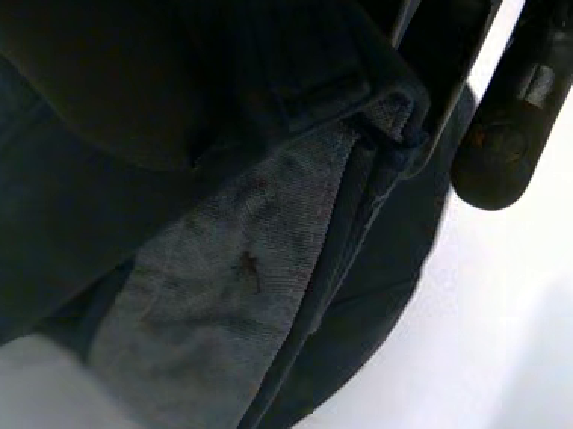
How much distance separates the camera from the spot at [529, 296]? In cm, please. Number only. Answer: 32.8
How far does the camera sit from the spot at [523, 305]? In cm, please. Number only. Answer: 32.1
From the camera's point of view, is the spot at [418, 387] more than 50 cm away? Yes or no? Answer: no
